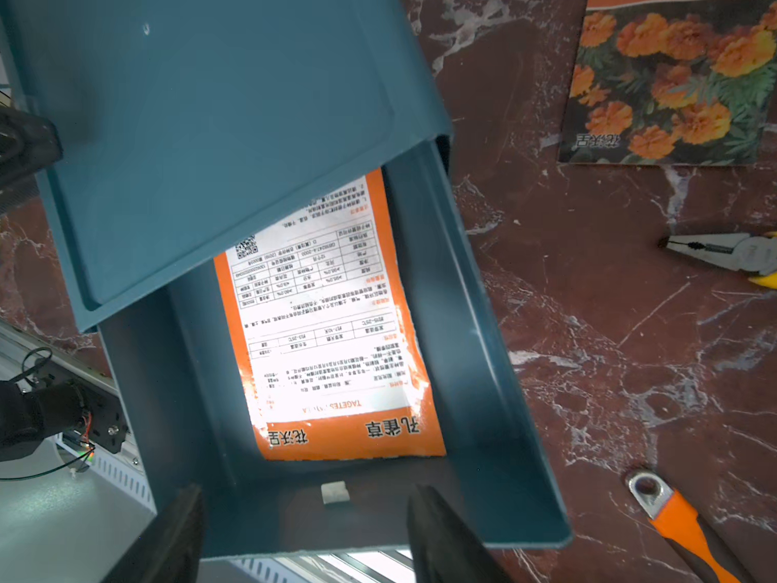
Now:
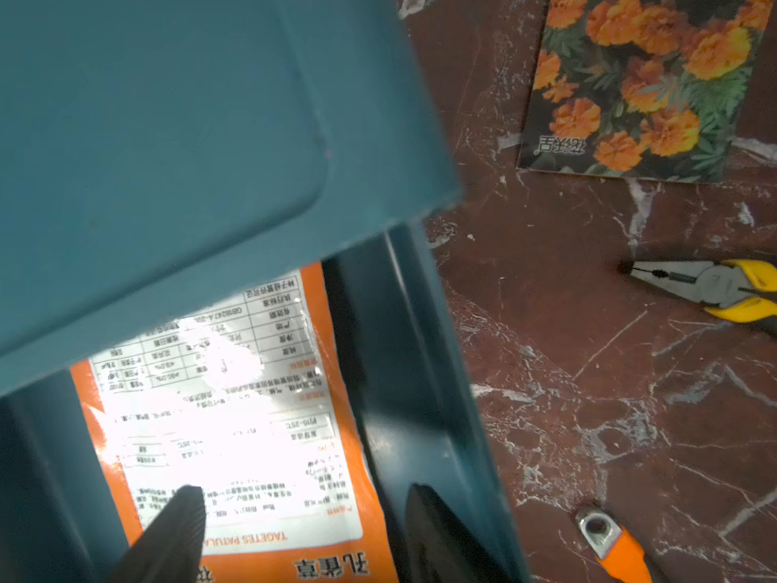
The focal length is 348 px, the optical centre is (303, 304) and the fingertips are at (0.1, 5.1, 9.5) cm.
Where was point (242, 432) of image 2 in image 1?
[332, 329]
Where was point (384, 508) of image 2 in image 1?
[432, 384]
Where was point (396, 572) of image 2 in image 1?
[440, 431]
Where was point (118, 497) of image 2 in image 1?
[245, 382]
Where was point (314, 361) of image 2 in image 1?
[382, 277]
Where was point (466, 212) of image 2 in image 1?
[512, 201]
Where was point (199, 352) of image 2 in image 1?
[305, 274]
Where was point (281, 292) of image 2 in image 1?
[361, 232]
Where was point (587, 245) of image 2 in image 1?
[626, 225]
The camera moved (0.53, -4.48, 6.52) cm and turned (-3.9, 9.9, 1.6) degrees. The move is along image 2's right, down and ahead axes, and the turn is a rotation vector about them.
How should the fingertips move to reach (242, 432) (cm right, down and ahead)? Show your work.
Match in image 1: (332, 329)
Lens distortion: small
With the camera's turn undone = (332, 329) rotated by (3.9, -9.9, -1.6) degrees = (272, 305)
Parallax in y = 305 - 432 = -127 px
Pixels from centre = 305 - 304 = 1 px
Depth = (focal length * move down - pixels from centre * move ahead) / parallax = (348 * (-4.48) - 1 * 6.52) / (-127) = (-1559.04 - 6.52) / (-127) = -1565.56 / (-127) = 12.3 cm
Right of the camera: about -2.2 cm
Down from the camera: about 4.2 cm
From the fingertips = (right, down, depth) - fingertips = (-2.2, 4.2, 12.3) - (0.1, 5.1, 9.5) = (-2.3, -0.9, 2.8) cm
Would the fingertips close on that exact spot? no
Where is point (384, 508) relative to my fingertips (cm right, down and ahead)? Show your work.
Match in image 1: (432, 384)
Lens distortion: small
With the camera's turn undone = (432, 384) rotated by (3.9, -9.9, -1.6) degrees = (368, 354)
Parallax in y = 354 - 508 = -154 px
Pixels from centre = 354 - 304 = 50 px
Depth = (focal length * move down - pixels from centre * move ahead) / parallax = (348 * (-4.48) - 50 * 6.52) / (-154) = (-1559.04 - 326) / (-154) = -1885.04 / (-154) = 12.2 cm
Right of the camera: about 2.9 cm
Down from the camera: about 6.6 cm
From the fingertips = (right, down, depth) - fingertips = (2.9, 6.6, 12.2) - (0.1, 5.1, 9.5) = (2.8, 1.5, 2.7) cm
Would the fingertips close on that exact spot? no
